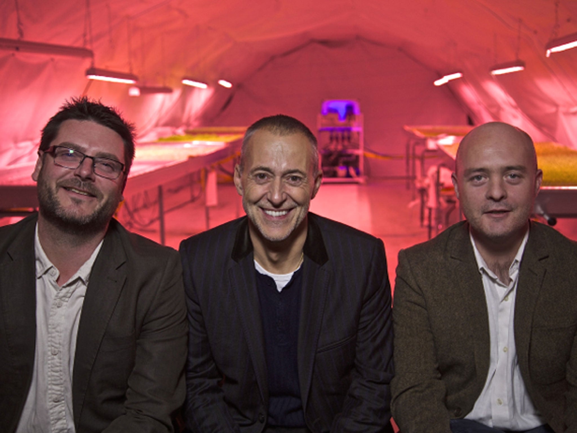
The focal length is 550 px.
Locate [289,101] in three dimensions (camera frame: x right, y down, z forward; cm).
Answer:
(3, -304, 1443)

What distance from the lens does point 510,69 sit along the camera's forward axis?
6.55 metres

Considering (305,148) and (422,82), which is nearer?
(305,148)

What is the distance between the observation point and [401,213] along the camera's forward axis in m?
9.44

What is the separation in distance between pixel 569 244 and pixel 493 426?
0.70 metres

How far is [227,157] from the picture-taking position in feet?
28.2

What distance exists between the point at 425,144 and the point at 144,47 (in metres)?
5.63

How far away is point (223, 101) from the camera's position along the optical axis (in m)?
14.4

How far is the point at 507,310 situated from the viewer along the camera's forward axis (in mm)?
1934

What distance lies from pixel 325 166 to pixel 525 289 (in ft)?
38.5

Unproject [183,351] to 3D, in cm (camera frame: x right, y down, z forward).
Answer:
(-37, 48, 193)

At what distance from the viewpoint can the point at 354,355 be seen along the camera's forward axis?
6.69ft

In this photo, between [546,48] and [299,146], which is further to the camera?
[546,48]

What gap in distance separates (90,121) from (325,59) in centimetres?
1306

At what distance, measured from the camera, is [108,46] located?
634cm

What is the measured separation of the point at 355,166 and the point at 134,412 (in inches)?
475

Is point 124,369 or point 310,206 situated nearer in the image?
point 124,369

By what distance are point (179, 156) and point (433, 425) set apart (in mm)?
5205

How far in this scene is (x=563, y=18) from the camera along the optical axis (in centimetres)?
509

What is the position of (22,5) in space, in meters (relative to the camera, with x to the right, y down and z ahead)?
(-2.12, -1.68, 4.37)

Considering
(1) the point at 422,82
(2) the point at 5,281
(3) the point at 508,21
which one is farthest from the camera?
(1) the point at 422,82

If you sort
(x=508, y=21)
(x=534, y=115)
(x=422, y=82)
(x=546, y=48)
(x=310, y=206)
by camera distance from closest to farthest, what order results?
(x=546, y=48)
(x=508, y=21)
(x=534, y=115)
(x=310, y=206)
(x=422, y=82)

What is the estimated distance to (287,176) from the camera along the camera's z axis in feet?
6.46
